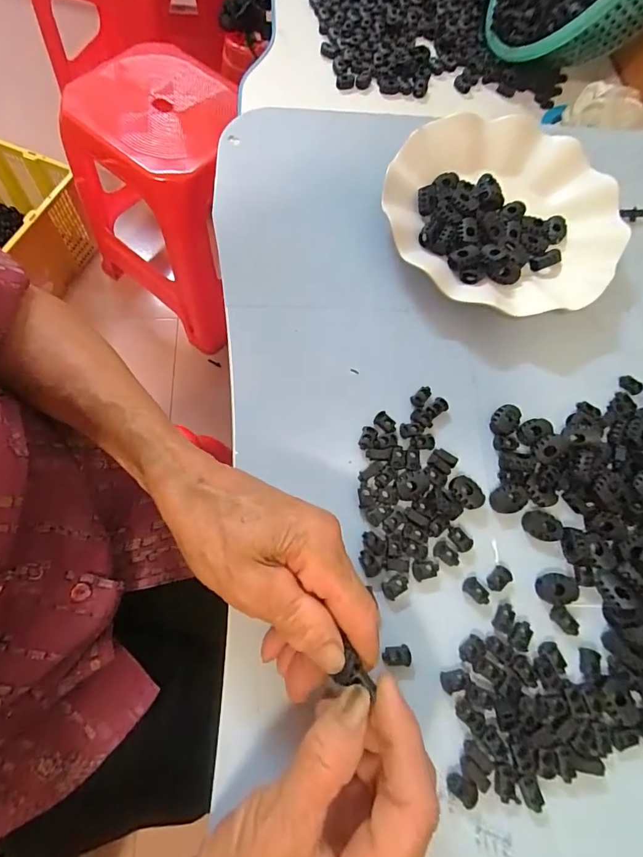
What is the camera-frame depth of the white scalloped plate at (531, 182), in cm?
33.5
